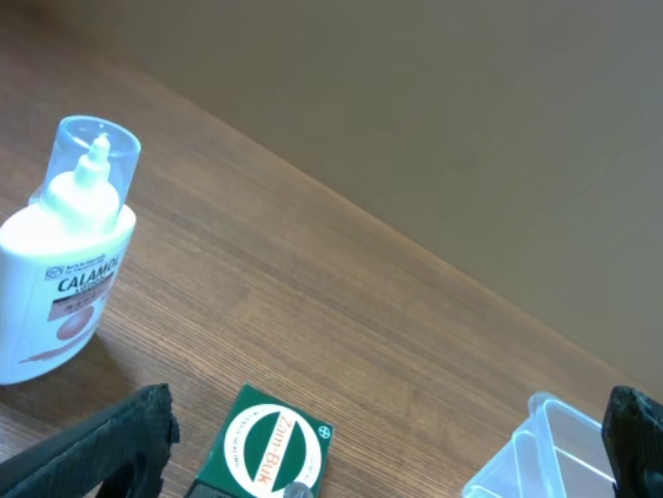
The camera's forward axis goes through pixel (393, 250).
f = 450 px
Operator: If the gripper's fingertips are the origin and the axes are the camera's (x right, y down, z forward), what are the white calamine bottle's coordinates in millimeters?
Robot: (-137, -35, 90)
